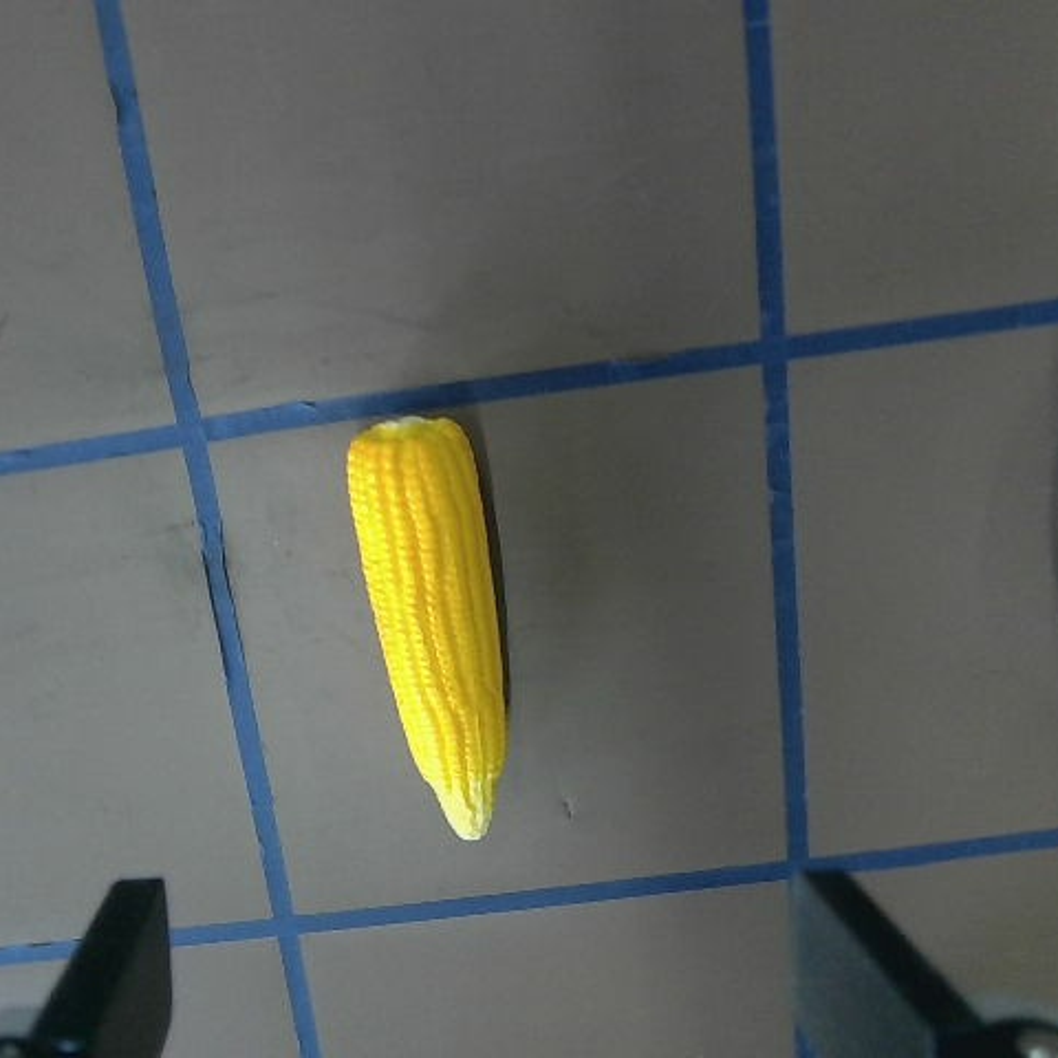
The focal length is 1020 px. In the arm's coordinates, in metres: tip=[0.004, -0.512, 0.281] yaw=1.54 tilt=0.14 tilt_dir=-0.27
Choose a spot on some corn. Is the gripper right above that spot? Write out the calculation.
Corn: at (413, 479)
Where the gripper would land: (444, 535)
Gap right in the image ≈ -0.012 m
Gap up in the image ≈ 0.023 m
Image right, in the arm's axes = (cos(yaw), sin(yaw)) = (cos(1.54), sin(1.54)) = (0.031, 1.000)
Image up, in the arm's axes = (-sin(yaw), cos(yaw)) = (-1.000, 0.031)
Move = gap right × image right + gap up × image up = -0.012 × (0.031, 1.000) + 0.023 × (-1.000, 0.031) = (-0.023, -0.011) m
Target = tip + move = (0.004, -0.512) + (-0.023, -0.011) = (-0.019, -0.523) m
Length of the move = √((-0.023)² + (-0.011)²) = 0.025 m
Lined up (within 0.02 m)? 0.025 ≥ 0.02, so no
